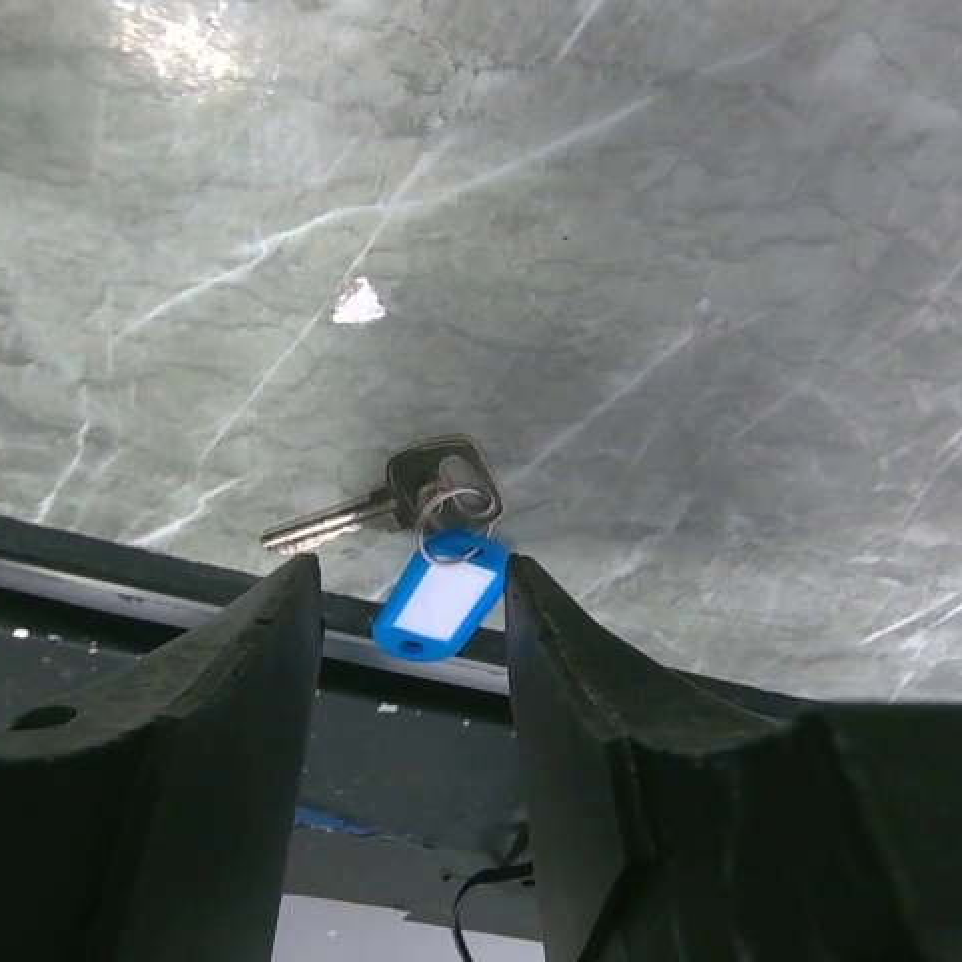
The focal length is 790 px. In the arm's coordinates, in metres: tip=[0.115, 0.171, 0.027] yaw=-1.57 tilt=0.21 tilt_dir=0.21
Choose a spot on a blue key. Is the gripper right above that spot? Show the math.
Blue key: pixel (437, 606)
Where the gripper would land: (416, 517)
Offset right in the image ≈ 0.004 m
Offset up in the image ≈ -0.028 m
Image right, in the arm's axes = (cos(yaw), sin(yaw)) = (cos(-1.57), sin(-1.57)) = (0.001, -1.000)
Image up, in the arm's axes = (-sin(yaw), cos(yaw)) = (1.000, 0.001)
Move = offset right · image right + offset up · image up = 0.004 · (0.001, -1.000) + (-0.028) · (1.000, 0.001) = (-0.028, -0.004) m
New position = tip + move = (0.115, 0.171) + (-0.028, -0.004) = (0.087, 0.167) m
Distance to move = √((-0.028)² + (-0.004)²) = 0.028 m
Lined up (within 0.02 m)? 0.028 ≥ 0.02, so no
